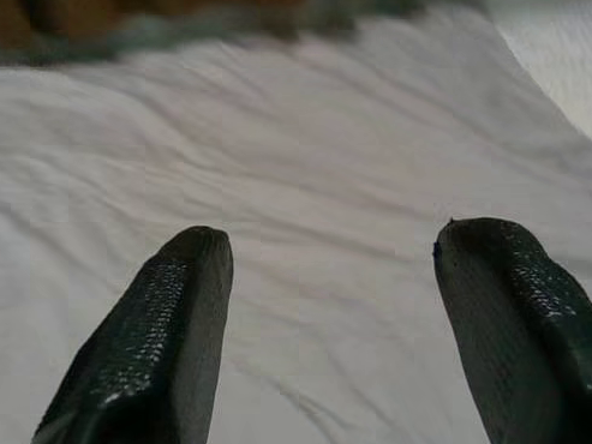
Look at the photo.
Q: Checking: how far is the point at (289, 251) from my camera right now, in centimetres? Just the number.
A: 50.7
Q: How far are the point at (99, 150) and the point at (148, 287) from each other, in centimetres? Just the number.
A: 70.0
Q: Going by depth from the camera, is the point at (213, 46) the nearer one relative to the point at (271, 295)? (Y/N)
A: N
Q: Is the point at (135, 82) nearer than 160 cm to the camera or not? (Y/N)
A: Y
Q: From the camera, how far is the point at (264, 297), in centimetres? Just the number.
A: 46.3
